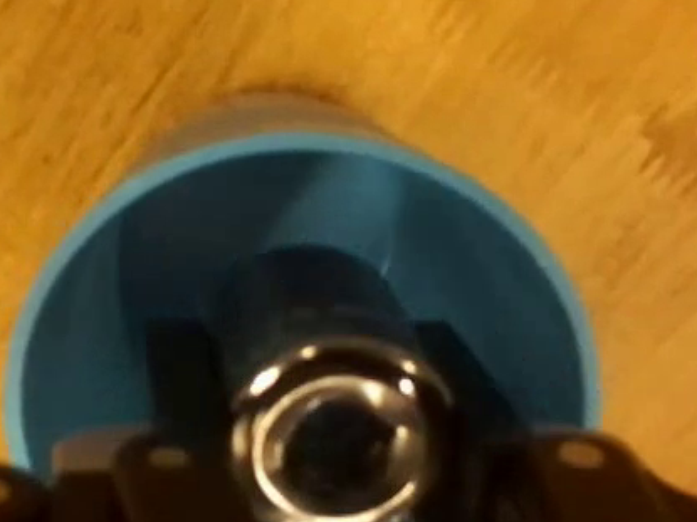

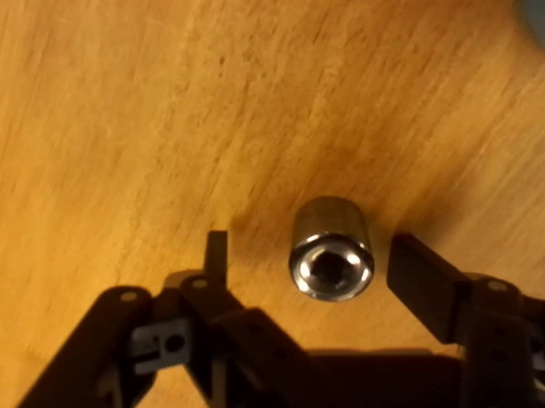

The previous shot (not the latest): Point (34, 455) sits 169 millimeters from the camera.
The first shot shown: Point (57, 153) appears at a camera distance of 234 millimeters.
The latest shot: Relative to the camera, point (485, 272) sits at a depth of 167 millimeters.
